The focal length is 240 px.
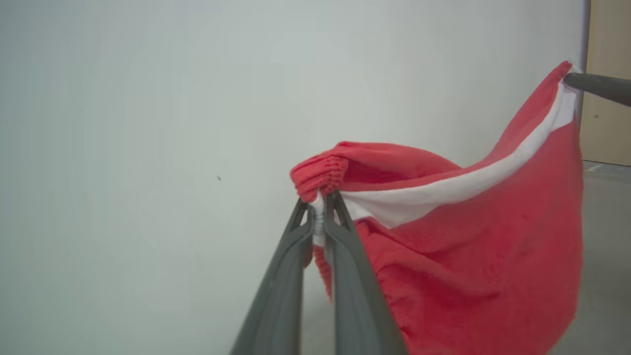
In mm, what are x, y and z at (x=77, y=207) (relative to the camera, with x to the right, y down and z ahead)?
(-321, 26, 308)

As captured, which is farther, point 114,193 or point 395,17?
point 395,17

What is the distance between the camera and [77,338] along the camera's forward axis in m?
0.334

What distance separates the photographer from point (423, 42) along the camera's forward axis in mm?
519

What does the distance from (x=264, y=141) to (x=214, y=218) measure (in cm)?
15.4

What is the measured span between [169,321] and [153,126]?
12.46 inches

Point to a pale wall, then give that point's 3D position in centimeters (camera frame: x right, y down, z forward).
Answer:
(148, 148), at (-23.9, -5.8, 33.3)

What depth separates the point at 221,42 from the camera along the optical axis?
1.142 feet

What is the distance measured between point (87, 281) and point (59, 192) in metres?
0.133

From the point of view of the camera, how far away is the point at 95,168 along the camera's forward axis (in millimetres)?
311

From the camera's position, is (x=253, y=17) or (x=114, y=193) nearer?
(x=114, y=193)

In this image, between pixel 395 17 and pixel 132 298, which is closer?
pixel 132 298

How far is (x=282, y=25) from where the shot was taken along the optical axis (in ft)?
1.248

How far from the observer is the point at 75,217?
30.9 centimetres

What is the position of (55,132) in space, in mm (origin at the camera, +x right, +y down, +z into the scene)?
(-336, -73, 290)

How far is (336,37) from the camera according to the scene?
425 mm

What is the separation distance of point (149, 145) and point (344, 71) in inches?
13.84

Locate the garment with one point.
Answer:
[468, 257]

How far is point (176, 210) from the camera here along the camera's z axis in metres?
0.366
